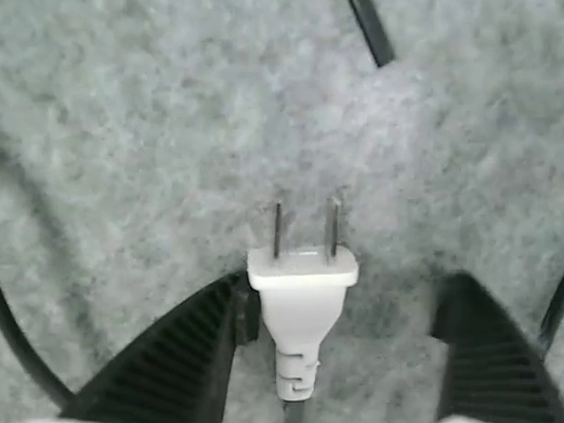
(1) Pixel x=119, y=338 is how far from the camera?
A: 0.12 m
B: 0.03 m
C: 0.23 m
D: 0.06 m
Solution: A
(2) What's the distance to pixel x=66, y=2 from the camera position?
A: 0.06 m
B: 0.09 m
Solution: B
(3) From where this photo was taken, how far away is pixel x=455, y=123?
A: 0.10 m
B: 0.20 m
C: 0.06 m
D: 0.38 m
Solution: A
